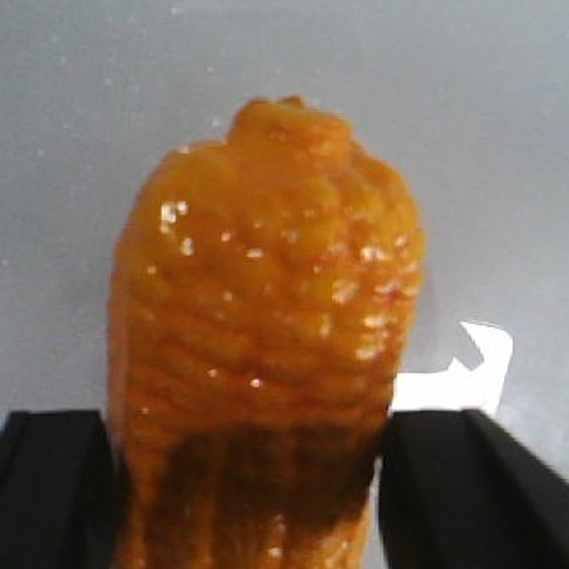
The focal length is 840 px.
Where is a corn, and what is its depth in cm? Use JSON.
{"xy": [268, 278], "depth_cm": 10.4}
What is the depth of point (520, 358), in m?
0.153
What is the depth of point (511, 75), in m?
0.141
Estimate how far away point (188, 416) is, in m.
0.108
